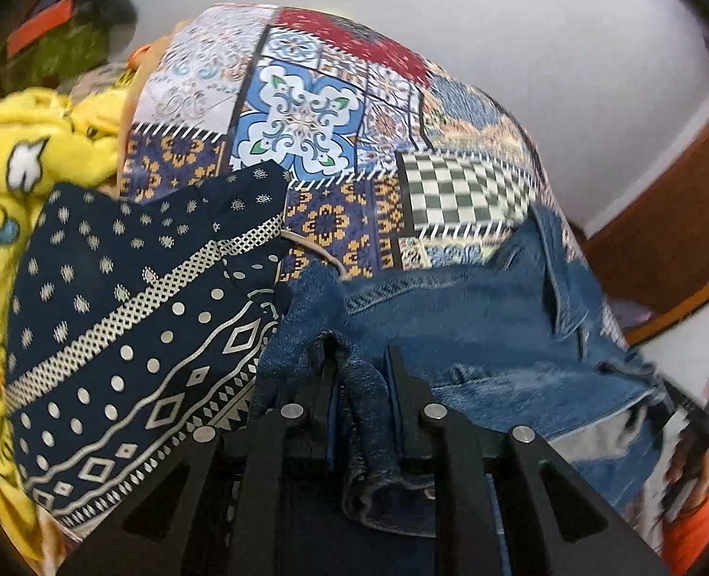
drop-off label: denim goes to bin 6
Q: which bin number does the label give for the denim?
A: The label says bin 6.
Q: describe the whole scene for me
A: Two pieces of clothing or cloth lie on a rounded surface with a mixed tile-style print, one dark with pale motifs and the other plain denim. Dark gripper jaws reach in from the bottom edge over the denim. Bright fabric is bunched at the left, with a pale wall or floor behind and something brown at the right.
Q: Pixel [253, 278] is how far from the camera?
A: ~7.2 inches.
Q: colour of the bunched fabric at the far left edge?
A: mostly yellow
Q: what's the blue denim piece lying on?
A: a patchwork-print surface
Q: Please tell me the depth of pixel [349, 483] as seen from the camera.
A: ~3.1 inches.
